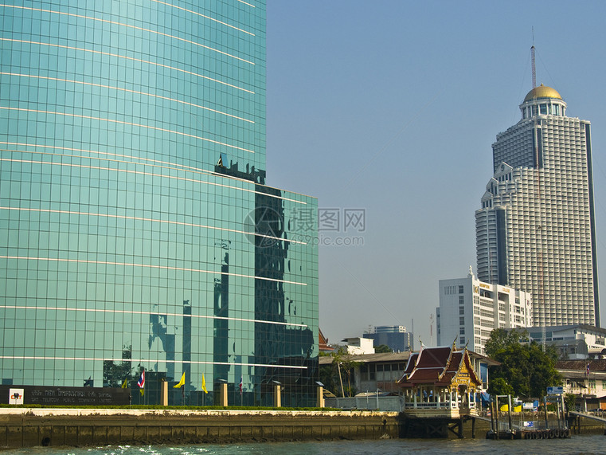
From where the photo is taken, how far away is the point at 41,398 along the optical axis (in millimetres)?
78446

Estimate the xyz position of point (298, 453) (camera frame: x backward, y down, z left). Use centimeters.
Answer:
(-6951, 1964, 41)

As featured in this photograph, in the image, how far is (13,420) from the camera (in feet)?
233

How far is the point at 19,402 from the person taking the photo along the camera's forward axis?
77951mm

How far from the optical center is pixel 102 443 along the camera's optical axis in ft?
245

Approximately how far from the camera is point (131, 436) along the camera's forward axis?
251ft

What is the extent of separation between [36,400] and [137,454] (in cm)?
1808

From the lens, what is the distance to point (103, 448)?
236ft

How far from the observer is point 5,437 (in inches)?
2749

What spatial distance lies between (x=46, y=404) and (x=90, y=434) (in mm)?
6966

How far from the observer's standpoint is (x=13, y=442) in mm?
69946

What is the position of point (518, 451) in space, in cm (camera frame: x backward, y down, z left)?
(-7533, 2108, -2036)

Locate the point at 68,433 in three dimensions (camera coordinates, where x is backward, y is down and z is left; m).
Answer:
(-73.25, 18.79, 21.44)

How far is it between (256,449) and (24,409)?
21330 millimetres

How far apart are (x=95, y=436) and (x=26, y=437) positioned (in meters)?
6.48

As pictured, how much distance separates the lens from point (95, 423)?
74994 millimetres
